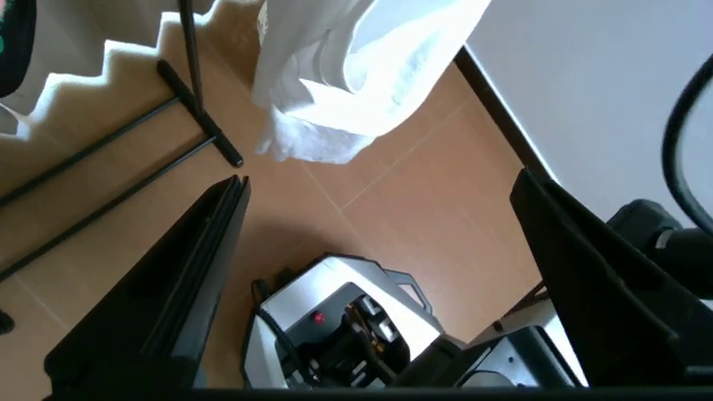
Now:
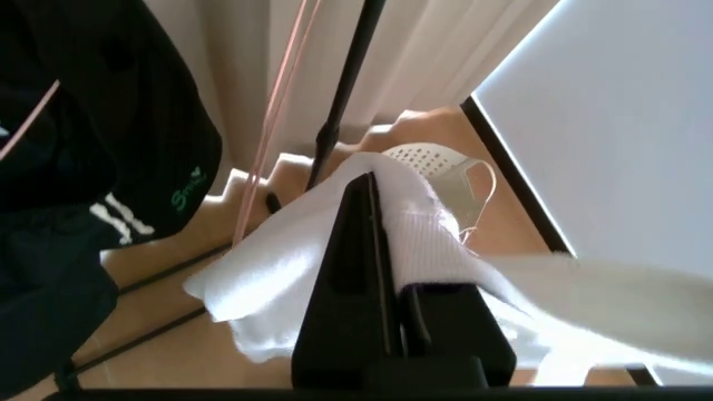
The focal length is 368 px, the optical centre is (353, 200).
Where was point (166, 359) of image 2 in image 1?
[89, 259]
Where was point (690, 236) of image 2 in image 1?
[598, 46]
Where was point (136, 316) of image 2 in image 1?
[36, 223]
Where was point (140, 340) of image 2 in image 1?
[51, 246]
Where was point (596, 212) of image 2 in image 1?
[515, 38]
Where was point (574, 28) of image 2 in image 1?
out of view
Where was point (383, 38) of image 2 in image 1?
out of view
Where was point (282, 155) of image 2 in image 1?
[164, 14]
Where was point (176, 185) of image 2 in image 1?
out of view
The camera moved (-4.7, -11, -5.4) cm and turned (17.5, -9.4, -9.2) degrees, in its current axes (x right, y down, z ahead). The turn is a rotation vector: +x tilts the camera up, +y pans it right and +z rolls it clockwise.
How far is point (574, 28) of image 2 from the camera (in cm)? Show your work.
In image 1: out of view, so can't triangulate
Estimated depth ≈ 118.8 cm
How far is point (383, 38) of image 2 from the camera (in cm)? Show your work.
In image 1: out of view, so can't triangulate
Estimated depth ≈ 93.5 cm
